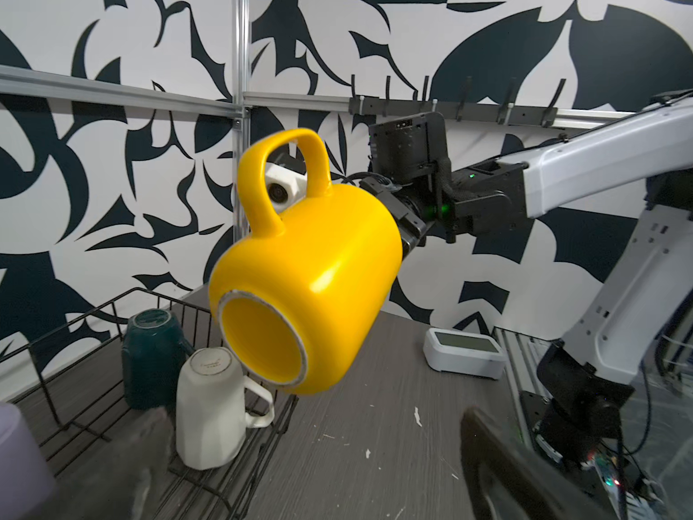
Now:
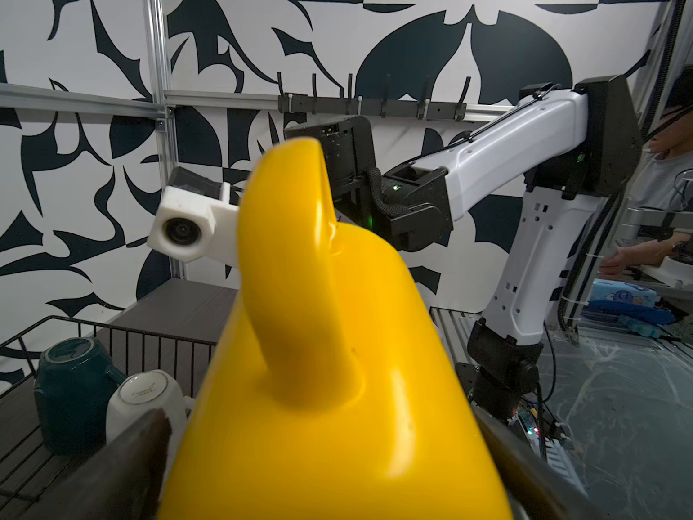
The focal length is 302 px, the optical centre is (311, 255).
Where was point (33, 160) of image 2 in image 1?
[133, 151]
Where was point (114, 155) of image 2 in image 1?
[197, 150]
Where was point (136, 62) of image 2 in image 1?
[222, 66]
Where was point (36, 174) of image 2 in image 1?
[135, 164]
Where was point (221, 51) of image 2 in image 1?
[298, 55]
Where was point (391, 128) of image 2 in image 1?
[466, 133]
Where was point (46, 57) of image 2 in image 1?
[151, 62]
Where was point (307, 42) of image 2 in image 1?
[384, 44]
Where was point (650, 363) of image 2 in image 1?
out of view
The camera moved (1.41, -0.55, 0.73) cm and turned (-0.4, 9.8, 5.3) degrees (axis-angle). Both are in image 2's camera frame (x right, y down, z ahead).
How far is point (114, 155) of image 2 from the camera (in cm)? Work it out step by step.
In image 1: (197, 150)
Lens distortion: small
Without the rotation = (197, 150) rotated by (0.4, -9.8, -5.3) degrees = (122, 153)
Shift in x = 122 - 114 = 8 px, too small to triangulate
Estimated depth ≈ 66.9 cm
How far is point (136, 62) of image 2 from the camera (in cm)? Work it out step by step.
In image 1: (222, 66)
Lens distortion: small, but non-square pixels can throw off triangulation
Estimated depth ≈ 68.9 cm
